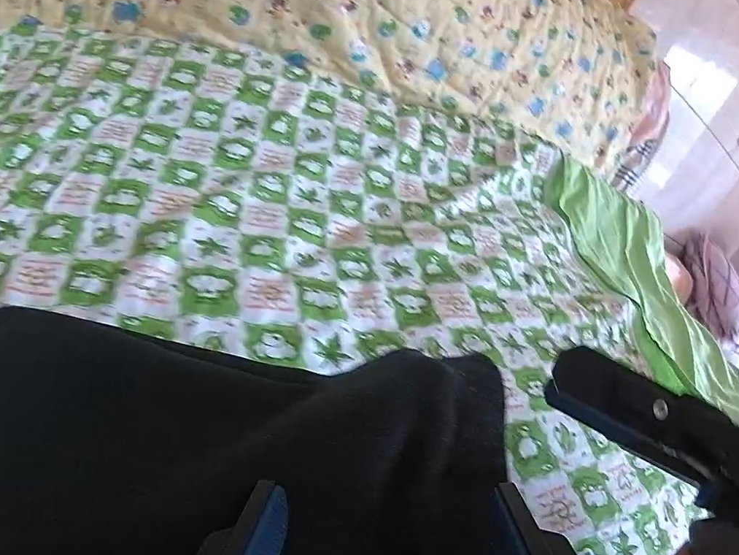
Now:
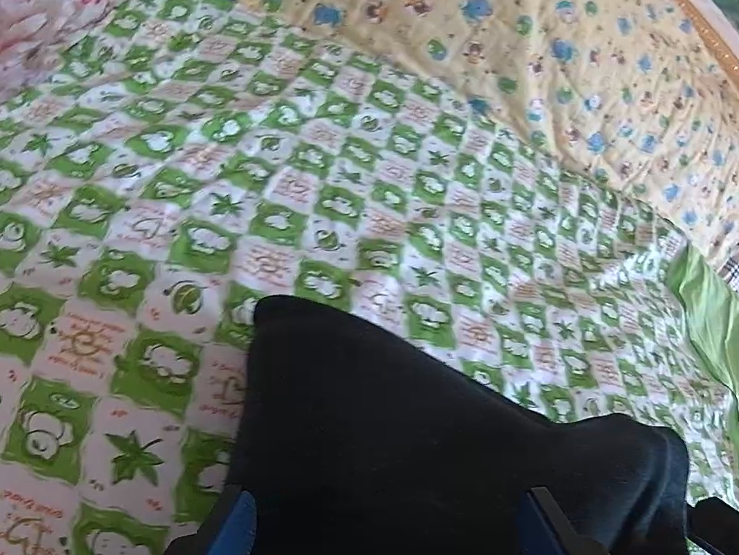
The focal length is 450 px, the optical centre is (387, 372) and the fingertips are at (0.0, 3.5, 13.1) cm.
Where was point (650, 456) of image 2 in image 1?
[409, 398]
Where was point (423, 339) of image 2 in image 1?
[197, 313]
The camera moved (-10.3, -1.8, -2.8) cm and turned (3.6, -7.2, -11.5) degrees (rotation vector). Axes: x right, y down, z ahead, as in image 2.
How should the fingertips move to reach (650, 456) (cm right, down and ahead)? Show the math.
Match in image 1: (409, 398)
Lens distortion: too large to triangulate
Depth by eye ≈ 19.6 cm
Right of the camera ≈ 13.2 cm
Down from the camera ≈ 4.3 cm
Offset = (right, down, depth) - fingertips = (13.2, 4.3, 19.6) - (0.0, 3.5, 13.1) = (13.2, 0.8, 6.5) cm
Would closing now pinch that exact spot? no
